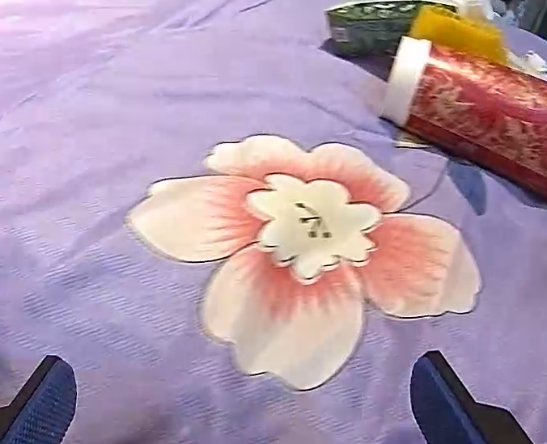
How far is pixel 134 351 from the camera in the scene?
17.2cm

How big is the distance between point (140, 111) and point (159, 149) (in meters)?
0.036

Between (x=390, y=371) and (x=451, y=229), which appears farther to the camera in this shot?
(x=451, y=229)

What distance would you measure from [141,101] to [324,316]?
6.61 inches

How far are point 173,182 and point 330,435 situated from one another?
13.4cm

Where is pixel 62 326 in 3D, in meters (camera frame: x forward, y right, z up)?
(0.174, -0.080, -0.040)

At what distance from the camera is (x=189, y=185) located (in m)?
0.230

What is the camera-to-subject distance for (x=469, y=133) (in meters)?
0.301

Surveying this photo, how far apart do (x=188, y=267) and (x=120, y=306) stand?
3.1cm

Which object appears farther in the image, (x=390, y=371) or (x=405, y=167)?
(x=405, y=167)

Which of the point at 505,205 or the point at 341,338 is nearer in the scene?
the point at 341,338

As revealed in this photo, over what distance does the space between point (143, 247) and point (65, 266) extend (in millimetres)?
33

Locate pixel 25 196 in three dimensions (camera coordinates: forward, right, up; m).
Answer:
(0.206, -0.112, 0.012)

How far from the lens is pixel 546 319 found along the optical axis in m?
0.218

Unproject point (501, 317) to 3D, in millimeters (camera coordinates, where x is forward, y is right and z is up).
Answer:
(215, 108, -44)

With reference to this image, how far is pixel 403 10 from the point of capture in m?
0.347

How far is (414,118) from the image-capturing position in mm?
312

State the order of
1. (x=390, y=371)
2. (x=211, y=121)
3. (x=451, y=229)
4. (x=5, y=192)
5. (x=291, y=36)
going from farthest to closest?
(x=291, y=36), (x=211, y=121), (x=451, y=229), (x=5, y=192), (x=390, y=371)

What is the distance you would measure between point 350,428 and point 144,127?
0.610 feet

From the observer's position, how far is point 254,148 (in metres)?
0.269

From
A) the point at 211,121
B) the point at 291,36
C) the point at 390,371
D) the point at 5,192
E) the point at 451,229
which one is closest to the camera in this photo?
the point at 390,371

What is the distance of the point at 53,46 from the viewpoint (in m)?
0.316

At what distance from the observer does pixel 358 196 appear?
0.823 feet
